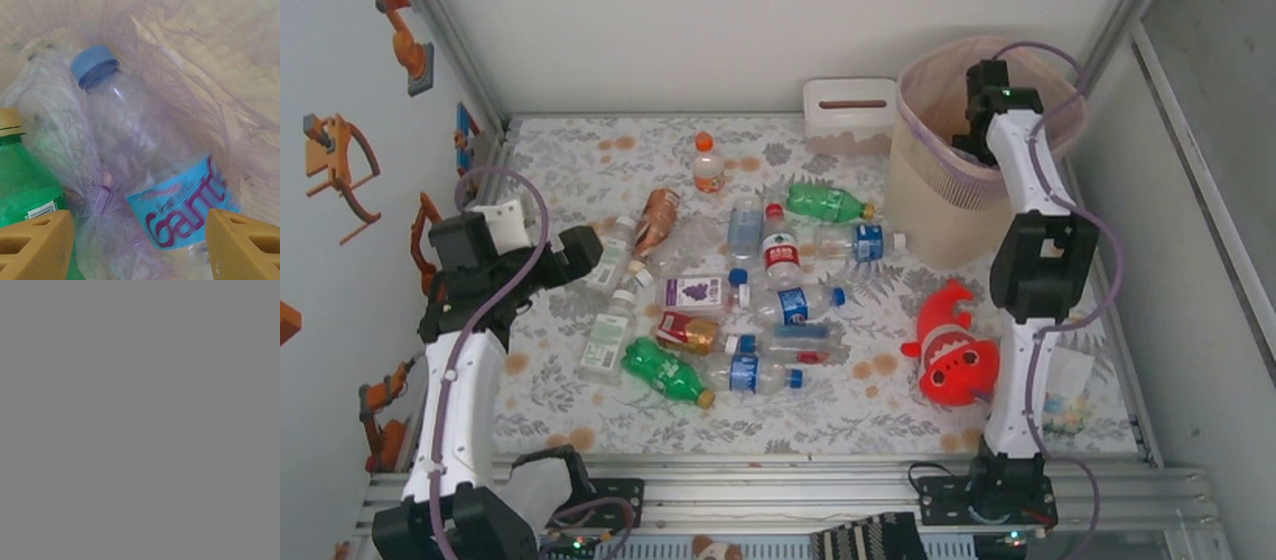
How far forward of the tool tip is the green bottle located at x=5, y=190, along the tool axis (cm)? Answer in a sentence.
Measured along the approach axis, the fingertips are short of the green bottle located at x=5, y=190 by 3.7 centimetres.
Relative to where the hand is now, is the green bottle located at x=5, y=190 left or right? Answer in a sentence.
In this image, the green bottle located at x=5, y=190 sits on the gripper's left.
